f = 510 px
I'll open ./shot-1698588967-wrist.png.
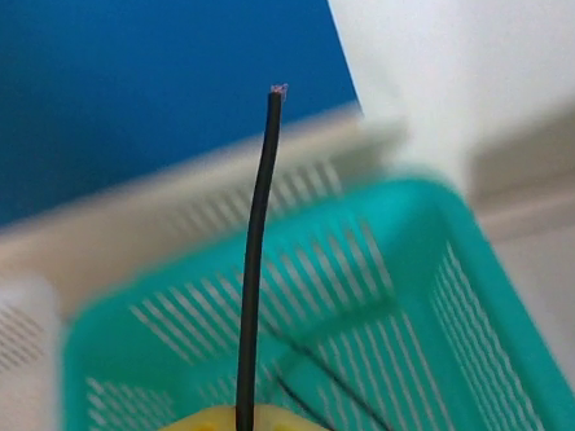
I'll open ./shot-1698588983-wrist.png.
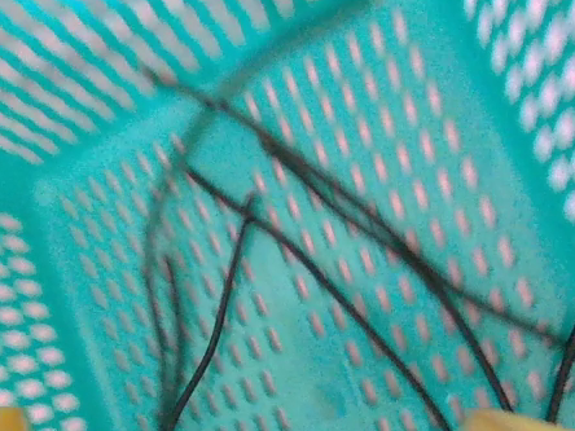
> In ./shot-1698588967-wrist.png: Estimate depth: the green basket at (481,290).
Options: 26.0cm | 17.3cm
26.0cm
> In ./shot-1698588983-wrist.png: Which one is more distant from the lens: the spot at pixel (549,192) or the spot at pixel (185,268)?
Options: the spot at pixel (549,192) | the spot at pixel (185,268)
the spot at pixel (185,268)
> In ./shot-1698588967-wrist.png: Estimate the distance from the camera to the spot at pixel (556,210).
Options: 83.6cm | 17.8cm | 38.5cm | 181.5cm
38.5cm
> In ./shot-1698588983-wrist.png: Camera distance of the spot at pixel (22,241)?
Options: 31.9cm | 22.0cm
22.0cm
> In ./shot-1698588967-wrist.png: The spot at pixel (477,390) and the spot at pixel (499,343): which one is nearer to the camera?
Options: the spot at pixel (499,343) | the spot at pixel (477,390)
the spot at pixel (499,343)
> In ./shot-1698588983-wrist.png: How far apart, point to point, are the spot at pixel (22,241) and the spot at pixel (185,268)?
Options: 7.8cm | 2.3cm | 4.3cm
7.8cm
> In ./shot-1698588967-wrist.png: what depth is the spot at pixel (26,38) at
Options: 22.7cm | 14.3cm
22.7cm
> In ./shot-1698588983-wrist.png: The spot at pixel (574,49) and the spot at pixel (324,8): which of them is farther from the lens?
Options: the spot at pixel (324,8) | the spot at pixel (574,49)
the spot at pixel (324,8)
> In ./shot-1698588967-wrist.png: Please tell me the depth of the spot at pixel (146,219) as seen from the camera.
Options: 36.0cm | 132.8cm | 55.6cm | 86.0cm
36.0cm
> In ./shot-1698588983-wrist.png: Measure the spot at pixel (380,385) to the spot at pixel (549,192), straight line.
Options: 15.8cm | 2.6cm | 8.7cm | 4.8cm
8.7cm
